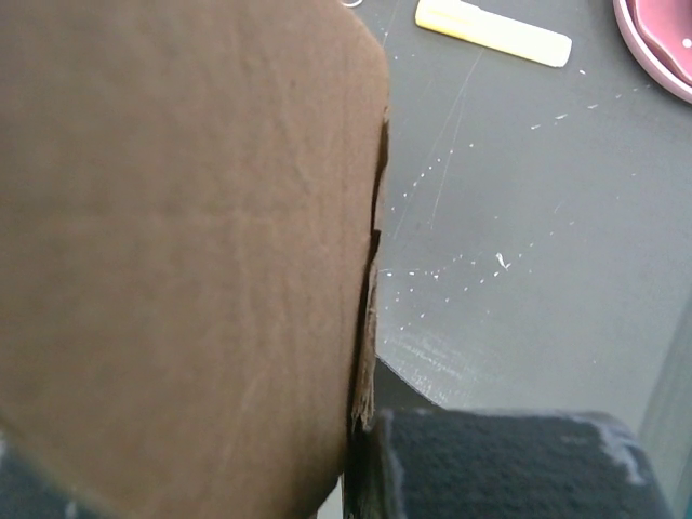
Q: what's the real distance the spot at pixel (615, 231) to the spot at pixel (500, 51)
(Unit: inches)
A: The straight-line distance between the spot at pixel (615, 231) and the spot at pixel (500, 51) is 6.4 in.
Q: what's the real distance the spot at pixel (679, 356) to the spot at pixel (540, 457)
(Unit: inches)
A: The straight-line distance between the spot at pixel (679, 356) and the spot at pixel (540, 457) is 14.1 in.
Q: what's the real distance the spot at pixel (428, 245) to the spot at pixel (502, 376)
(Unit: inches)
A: The straight-line distance between the spot at pixel (428, 245) and the spot at pixel (502, 376) is 4.1 in.
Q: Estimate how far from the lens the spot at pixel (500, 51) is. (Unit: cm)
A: From the viewpoint of this photo, the spot at pixel (500, 51) is 32.4 cm away.
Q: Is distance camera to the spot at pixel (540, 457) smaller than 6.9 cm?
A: yes
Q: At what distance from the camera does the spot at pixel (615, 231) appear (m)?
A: The spot at pixel (615, 231) is at a depth of 0.312 m.
